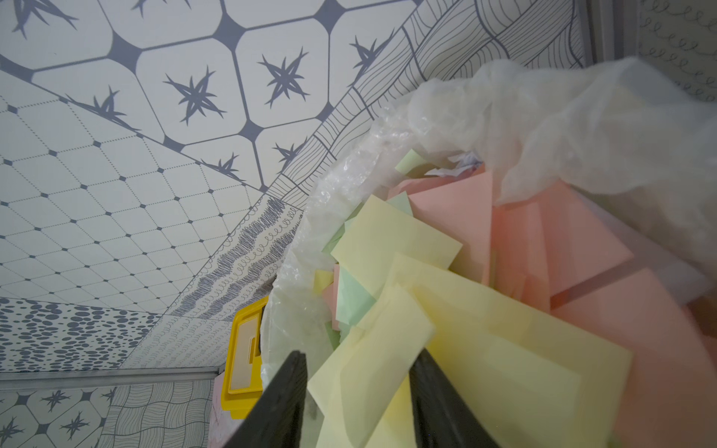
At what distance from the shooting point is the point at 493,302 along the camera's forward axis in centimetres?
10.2

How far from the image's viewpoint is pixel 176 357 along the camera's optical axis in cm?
74.9

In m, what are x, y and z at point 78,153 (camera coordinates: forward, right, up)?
(0.264, -0.292, 0.065)

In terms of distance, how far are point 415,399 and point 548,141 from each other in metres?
0.099

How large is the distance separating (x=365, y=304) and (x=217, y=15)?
0.798 feet

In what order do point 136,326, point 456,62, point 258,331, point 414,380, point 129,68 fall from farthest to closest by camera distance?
point 136,326, point 258,331, point 456,62, point 129,68, point 414,380

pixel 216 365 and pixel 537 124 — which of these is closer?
pixel 537 124

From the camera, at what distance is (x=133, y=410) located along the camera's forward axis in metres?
0.723

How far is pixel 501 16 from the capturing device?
0.825 ft

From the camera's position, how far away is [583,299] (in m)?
0.098

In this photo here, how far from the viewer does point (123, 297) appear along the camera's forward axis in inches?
18.60

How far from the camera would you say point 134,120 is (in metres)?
0.251

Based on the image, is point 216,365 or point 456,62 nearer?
point 456,62

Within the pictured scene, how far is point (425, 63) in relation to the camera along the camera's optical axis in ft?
0.880

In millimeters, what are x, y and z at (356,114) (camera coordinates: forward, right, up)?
(294, 2, 115)

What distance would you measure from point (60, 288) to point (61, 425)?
48.6 cm
